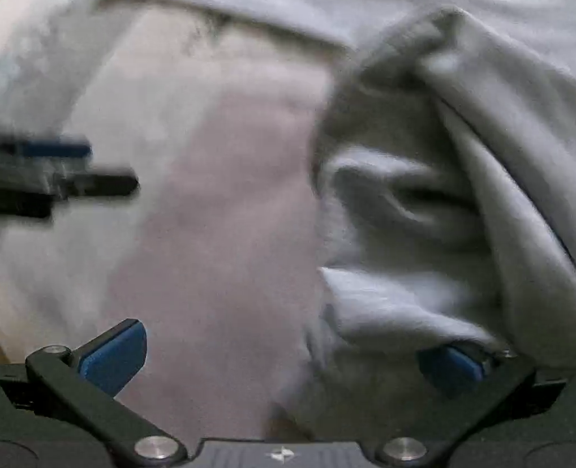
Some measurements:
1. Relative to point x=15, y=171, how far back does point x=216, y=194 sit?
Along the optical axis, point x=216, y=194 is offset behind point x=15, y=171 by 9 centimeters.
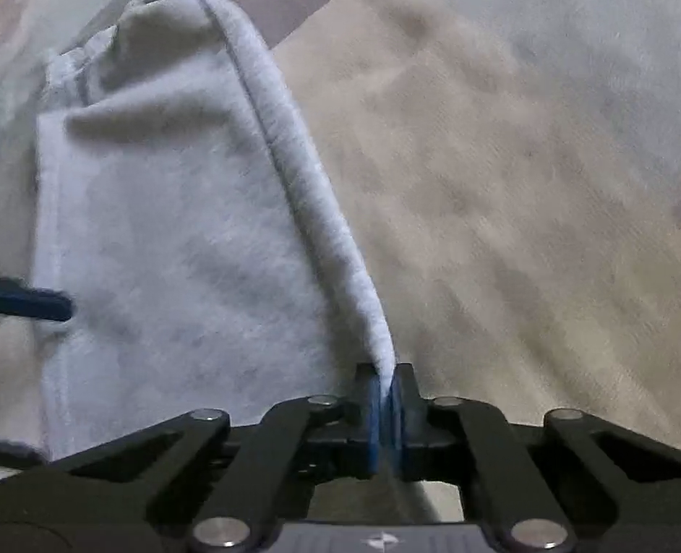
2. Relative to point x=209, y=394, how far back does point x=101, y=163 sit?
Along the optical axis, point x=101, y=163 is offset behind point x=209, y=394 by 9 centimeters.
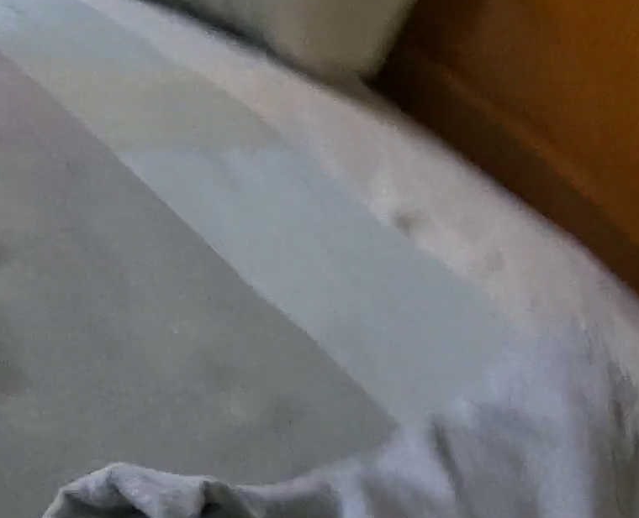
3. Relative to point x=6, y=229, how far back does point x=286, y=73 sit?
Along the optical axis, point x=286, y=73 is offset behind point x=6, y=229 by 39 centimeters.
